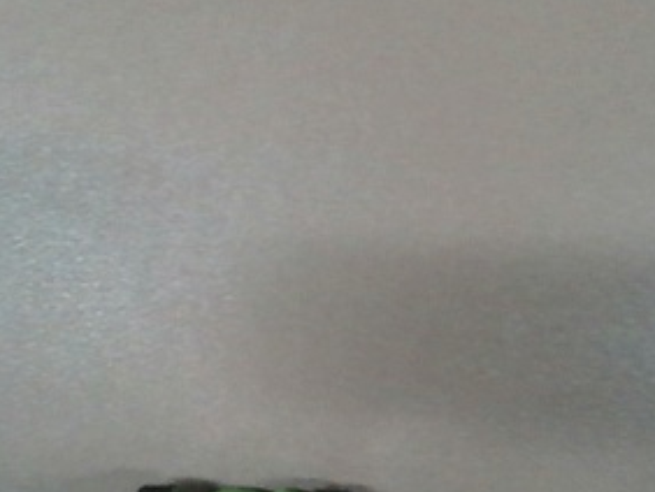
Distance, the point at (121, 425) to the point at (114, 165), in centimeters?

4.8 cm

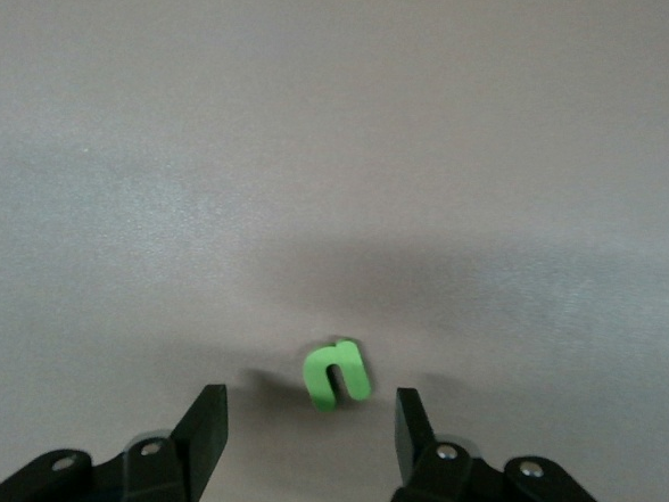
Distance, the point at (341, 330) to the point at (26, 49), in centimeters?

16.9 cm

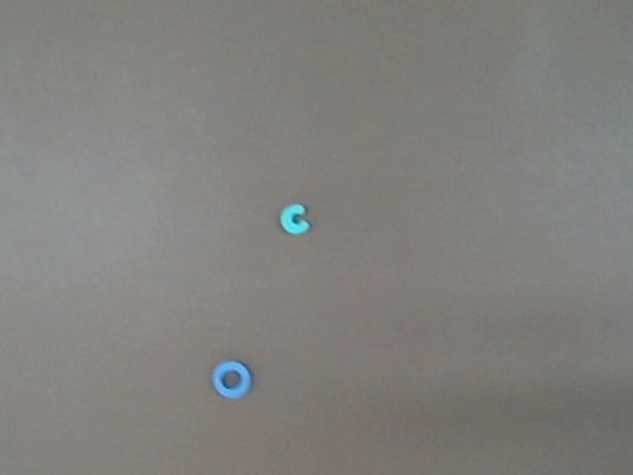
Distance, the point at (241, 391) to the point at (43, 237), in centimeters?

22.5 cm

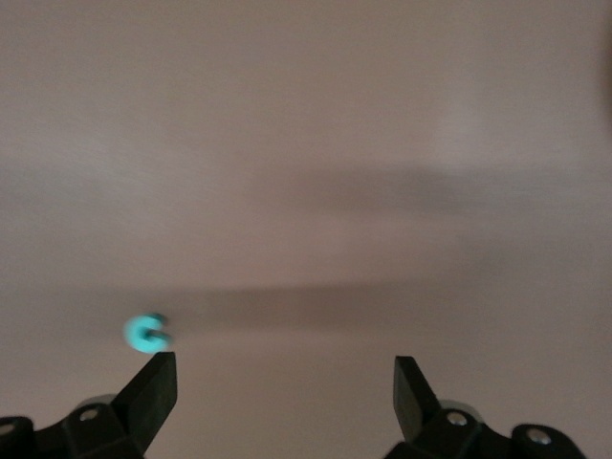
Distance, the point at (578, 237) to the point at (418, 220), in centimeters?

12.4 cm

